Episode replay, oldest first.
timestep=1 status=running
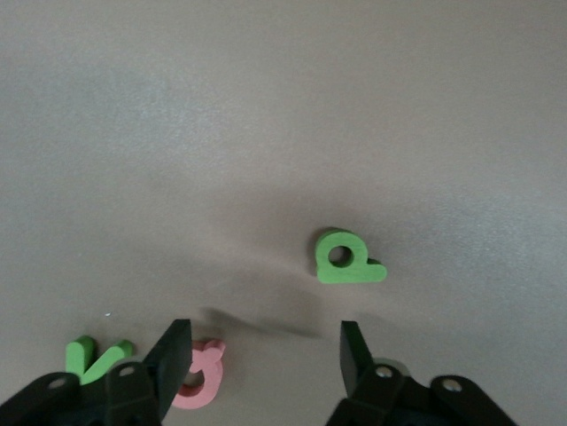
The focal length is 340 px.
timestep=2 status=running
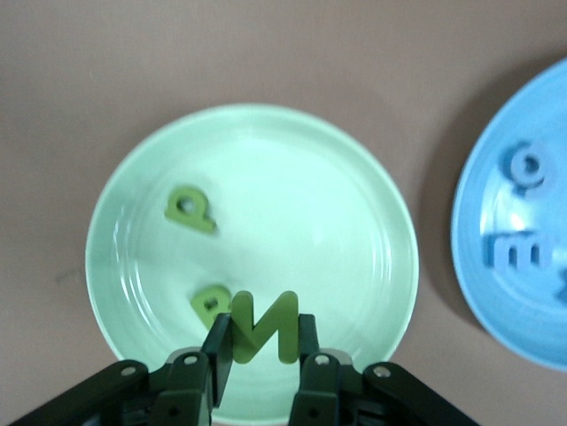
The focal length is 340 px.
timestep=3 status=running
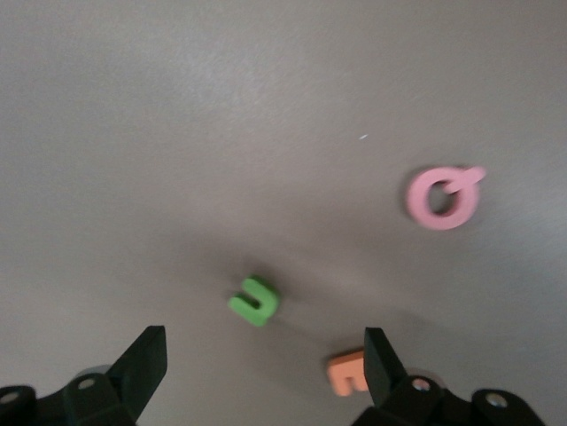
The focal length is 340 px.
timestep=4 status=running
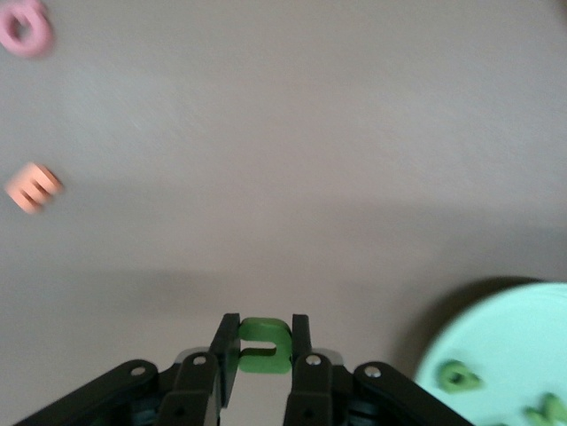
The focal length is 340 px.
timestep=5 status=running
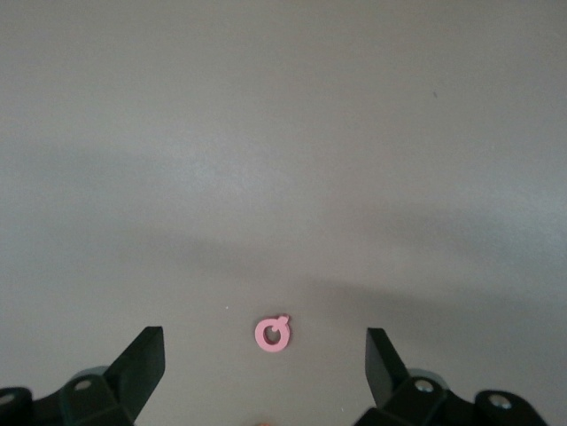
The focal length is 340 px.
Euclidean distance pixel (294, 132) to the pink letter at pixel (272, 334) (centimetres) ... 19.4
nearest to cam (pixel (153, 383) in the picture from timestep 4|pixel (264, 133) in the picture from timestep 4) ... pixel (153, 383) in the picture from timestep 4
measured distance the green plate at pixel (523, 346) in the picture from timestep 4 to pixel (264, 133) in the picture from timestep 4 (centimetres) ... 26.9
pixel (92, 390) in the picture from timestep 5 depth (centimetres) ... 10.1
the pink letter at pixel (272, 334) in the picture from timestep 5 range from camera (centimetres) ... 33.4
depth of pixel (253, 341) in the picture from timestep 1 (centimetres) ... 17.4
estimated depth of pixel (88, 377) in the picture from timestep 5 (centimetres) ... 10.7
